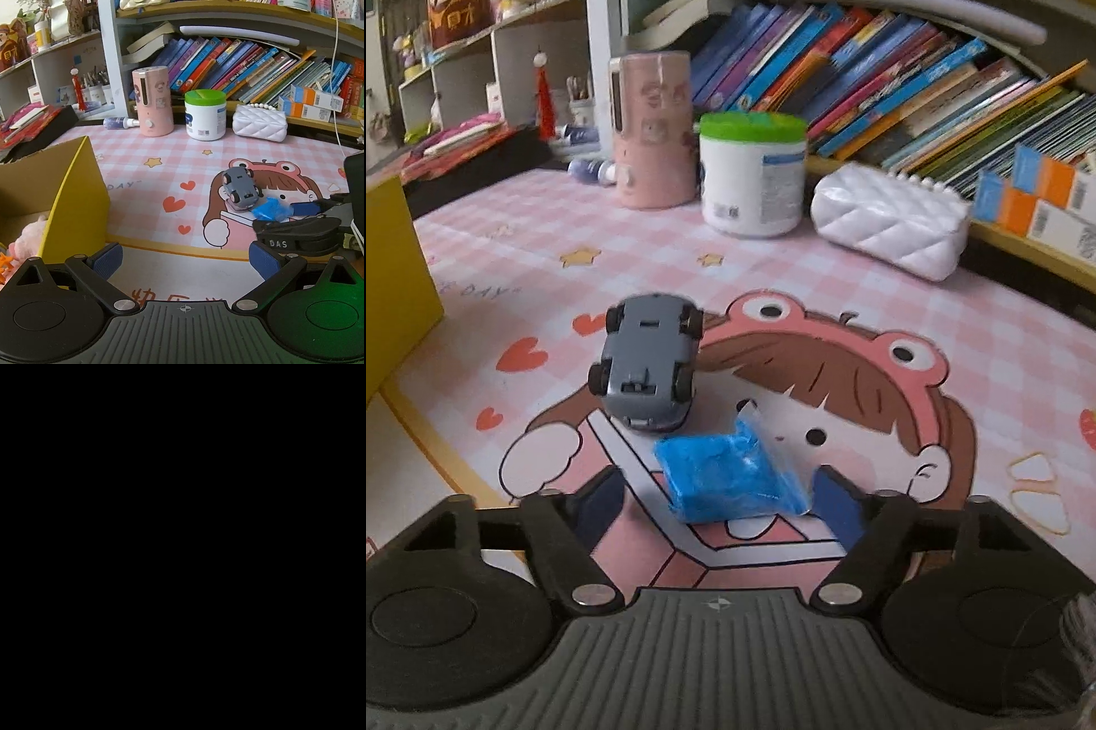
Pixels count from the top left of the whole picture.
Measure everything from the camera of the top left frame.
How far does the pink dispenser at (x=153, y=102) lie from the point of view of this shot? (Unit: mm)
about 444 mm
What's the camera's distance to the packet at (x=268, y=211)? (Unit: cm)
about 25.7 cm
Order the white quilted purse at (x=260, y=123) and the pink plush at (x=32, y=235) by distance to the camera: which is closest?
the pink plush
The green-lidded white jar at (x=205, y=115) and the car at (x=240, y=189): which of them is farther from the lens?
the green-lidded white jar
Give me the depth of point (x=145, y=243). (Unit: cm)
about 26.1 cm
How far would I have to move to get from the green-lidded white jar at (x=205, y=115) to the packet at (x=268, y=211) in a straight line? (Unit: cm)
about 25.1 cm
